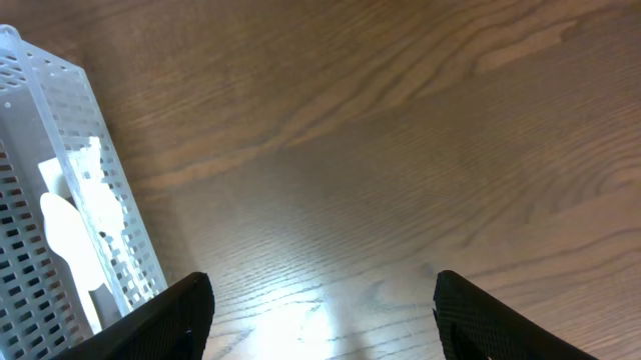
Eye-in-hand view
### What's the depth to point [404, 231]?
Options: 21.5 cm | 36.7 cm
36.7 cm

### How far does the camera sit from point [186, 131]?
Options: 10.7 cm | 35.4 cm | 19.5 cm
35.4 cm

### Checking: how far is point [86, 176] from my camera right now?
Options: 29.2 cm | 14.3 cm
29.2 cm

